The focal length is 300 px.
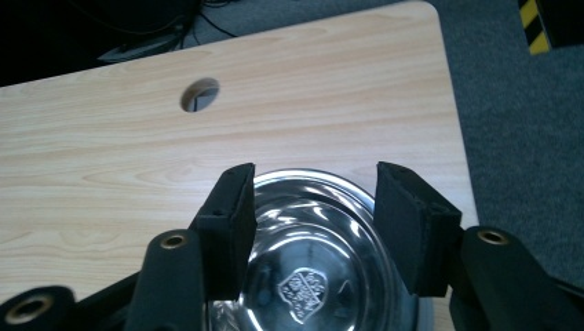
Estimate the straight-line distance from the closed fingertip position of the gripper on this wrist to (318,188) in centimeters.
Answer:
8.7

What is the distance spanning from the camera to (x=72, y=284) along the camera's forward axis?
26.2 cm

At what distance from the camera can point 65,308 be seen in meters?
0.054

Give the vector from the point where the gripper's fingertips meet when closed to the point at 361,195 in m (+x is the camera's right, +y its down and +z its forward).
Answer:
(0.035, 0.010, 0.074)

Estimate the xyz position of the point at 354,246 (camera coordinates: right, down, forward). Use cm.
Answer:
(4.0, 5.0, 18.6)

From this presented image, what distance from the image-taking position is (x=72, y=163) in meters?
0.344

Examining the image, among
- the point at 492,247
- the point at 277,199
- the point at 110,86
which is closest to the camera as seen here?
the point at 492,247

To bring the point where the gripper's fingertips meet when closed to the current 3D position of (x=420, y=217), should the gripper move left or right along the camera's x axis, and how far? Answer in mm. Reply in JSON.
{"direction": "right", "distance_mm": 23}

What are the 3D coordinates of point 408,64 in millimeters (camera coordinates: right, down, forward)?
(108, -93, 272)

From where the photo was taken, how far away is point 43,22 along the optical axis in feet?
3.858

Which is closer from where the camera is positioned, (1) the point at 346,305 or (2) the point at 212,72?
(1) the point at 346,305

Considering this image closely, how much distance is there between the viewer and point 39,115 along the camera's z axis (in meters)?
0.417

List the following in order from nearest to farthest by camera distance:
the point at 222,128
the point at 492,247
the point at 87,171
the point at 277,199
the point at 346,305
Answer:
the point at 492,247, the point at 346,305, the point at 277,199, the point at 222,128, the point at 87,171

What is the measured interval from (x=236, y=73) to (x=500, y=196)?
81.1 centimetres

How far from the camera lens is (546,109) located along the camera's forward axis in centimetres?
88.0

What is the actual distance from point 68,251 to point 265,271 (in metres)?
0.211

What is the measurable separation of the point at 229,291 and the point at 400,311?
122mm

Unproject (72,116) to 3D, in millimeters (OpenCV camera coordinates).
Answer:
(-288, -66, 391)

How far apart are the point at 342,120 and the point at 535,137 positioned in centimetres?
88.4

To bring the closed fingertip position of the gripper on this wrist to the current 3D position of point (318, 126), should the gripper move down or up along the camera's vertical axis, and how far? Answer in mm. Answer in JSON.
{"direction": "up", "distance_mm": 44}

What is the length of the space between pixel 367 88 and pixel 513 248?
0.229 meters

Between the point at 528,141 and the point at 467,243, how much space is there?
1.021m

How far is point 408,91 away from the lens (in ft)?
0.846

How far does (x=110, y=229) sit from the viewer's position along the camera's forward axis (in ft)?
0.919

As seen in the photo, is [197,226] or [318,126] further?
[318,126]

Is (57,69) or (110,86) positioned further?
(57,69)

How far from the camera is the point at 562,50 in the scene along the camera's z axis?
95.0 cm
